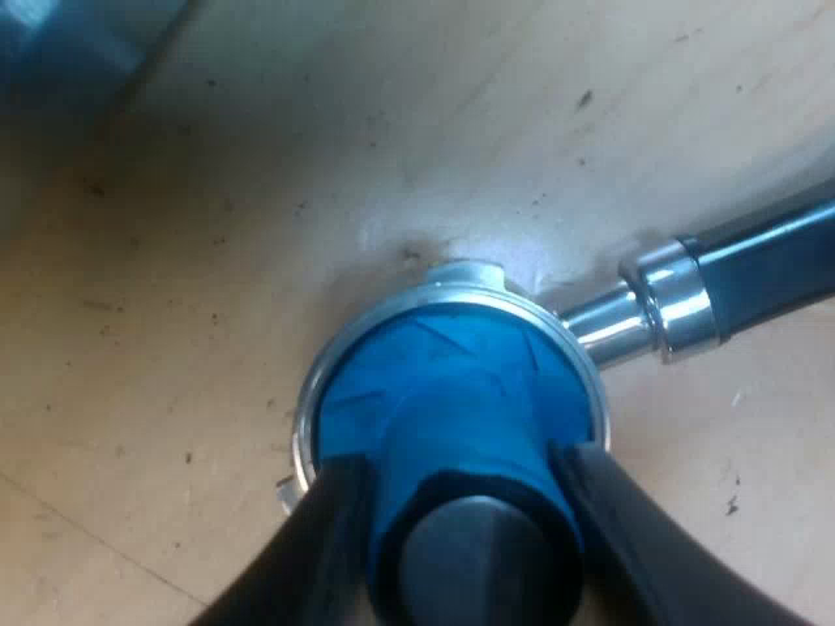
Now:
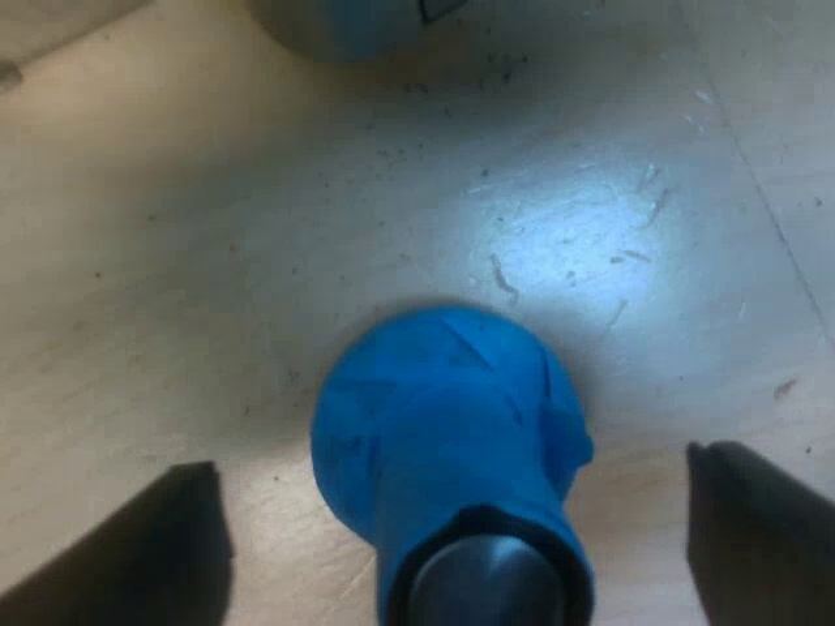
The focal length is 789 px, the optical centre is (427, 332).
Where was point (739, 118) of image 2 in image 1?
[63, 533]
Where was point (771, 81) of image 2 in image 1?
[72, 498]
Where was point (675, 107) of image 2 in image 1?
[11, 549]
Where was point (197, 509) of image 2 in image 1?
on the gripper
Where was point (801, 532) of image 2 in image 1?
on the gripper
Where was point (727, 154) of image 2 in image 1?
[70, 561]
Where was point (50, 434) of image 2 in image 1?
out of view
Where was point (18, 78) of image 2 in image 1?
out of view
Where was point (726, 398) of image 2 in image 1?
out of view
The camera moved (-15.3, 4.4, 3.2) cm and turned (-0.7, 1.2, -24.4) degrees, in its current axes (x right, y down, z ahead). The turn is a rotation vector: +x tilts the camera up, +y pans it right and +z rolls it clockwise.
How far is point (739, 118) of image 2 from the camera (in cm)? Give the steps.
Match in image 1: (63, 533)
Lens distortion: small
Corrected for the turn = (63, 533) rotated by (0.7, -1.2, 24.4) degrees = (-5, 352)
Shift in x = -5 − 739 = -744 px
Pixels from centre = -5 − 427 = -432 px
Depth = (focal length × move right − pixels from centre × move ahead) ÷ shift = (789 × (-15.3) − (-432) × 3.2) ÷ (-744) = (-12071.7 − (-1382.4)) ÷ (-744) = -10689.3 ÷ (-744) = 14.4 cm
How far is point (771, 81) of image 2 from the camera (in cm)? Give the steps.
Match in image 1: (72, 498)
Lens distortion: small
Corrected for the turn = (72, 498) rotated by (0.7, -1.2, 24.4) degrees = (17, 324)
Shift in x = 17 − 771 = -754 px
Pixels from centre = 17 − 427 = -410 px
Depth = (focal length × move right − pixels from centre × move ahead) ÷ shift = (789 × (-15.3) − (-410) × 3.2) ÷ (-754) = (-12071.7 − (-1312)) ÷ (-754) = -10759.7 ÷ (-754) = 14.3 cm
